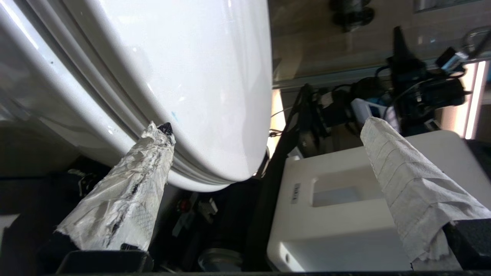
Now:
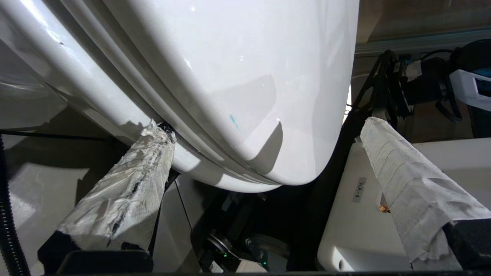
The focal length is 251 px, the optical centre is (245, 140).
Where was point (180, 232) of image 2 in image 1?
hidden
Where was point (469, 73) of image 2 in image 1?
[364, 101]
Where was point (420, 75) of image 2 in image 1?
[332, 103]
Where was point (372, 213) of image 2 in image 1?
[307, 210]
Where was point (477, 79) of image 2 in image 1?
[369, 105]
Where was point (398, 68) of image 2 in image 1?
[315, 97]
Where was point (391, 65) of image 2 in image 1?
[310, 96]
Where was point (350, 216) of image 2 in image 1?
[290, 215]
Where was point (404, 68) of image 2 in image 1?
[319, 98]
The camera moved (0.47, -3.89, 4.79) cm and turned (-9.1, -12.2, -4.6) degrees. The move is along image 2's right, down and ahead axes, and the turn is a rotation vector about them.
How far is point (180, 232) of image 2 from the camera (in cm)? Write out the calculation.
Same point in image 1: hidden, so can't triangulate
Estimated depth ~ 40.8 cm
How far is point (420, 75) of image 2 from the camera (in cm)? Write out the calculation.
Same point in image 1: (332, 103)
Lens distortion: small
With the camera's turn undone = (332, 103) rotated by (9.1, 12.2, 4.6) degrees = (408, 65)
Disparity in x = 408 - 420 = -12 px
Pixels from centre = 408 - 245 = 163 px
Depth = (focal length * move right - pixels from centre * move ahead) / disparity = (251 * 0.47 - 163 * 4.79) / (-12) = (117.97 - 780.77) / (-12) = -662.8 / (-12) = 55.2 cm
